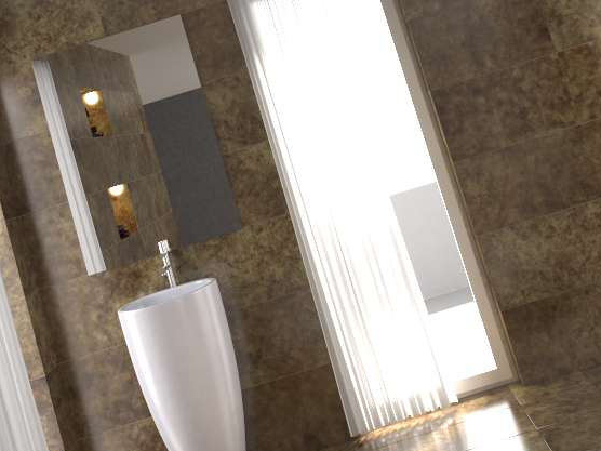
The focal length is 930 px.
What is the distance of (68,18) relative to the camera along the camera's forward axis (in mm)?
4488

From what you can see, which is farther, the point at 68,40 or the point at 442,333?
the point at 442,333

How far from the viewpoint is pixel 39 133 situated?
179 inches

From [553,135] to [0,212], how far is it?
2.62 metres

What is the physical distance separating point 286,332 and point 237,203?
0.64 metres

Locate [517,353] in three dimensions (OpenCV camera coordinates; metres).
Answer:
(1.01, 0.57, 4.60)

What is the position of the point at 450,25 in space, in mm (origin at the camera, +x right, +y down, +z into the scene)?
(726, -953, 4435)

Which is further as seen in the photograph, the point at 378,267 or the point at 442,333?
the point at 442,333

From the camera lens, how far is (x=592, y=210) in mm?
4513

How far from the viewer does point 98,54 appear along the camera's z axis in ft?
14.8

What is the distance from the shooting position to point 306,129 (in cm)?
450

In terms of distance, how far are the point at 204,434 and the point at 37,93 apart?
175 cm

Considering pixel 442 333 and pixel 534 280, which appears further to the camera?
pixel 442 333

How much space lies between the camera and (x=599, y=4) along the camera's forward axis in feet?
14.4

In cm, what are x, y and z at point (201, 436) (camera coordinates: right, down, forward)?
(-42, 87, 427)

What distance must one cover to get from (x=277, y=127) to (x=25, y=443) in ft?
5.62

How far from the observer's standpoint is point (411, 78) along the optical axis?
4572 millimetres

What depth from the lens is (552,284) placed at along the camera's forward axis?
4557 mm

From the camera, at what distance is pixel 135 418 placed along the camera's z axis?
185 inches

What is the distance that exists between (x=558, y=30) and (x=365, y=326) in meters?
1.67

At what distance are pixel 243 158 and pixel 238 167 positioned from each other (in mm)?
48
